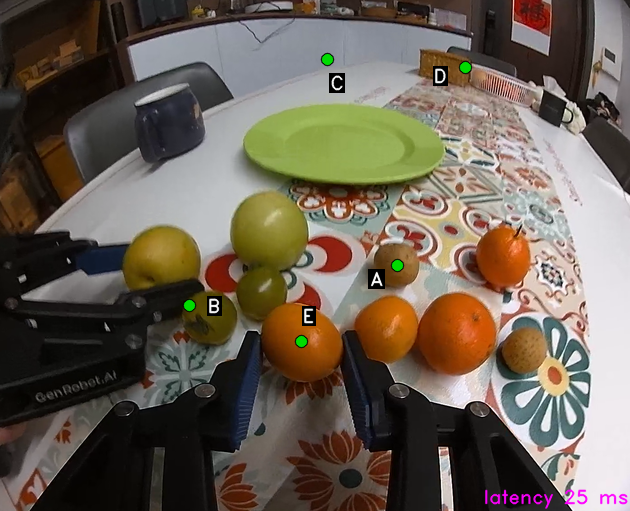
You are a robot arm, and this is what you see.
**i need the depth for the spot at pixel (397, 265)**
About 14.9 cm

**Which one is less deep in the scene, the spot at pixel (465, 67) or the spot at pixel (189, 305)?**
The spot at pixel (189, 305)

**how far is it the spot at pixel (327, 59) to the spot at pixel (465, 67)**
About 117.2 cm

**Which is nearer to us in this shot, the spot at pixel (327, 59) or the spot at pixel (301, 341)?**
The spot at pixel (301, 341)

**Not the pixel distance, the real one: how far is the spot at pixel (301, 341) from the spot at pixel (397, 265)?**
About 7.4 cm

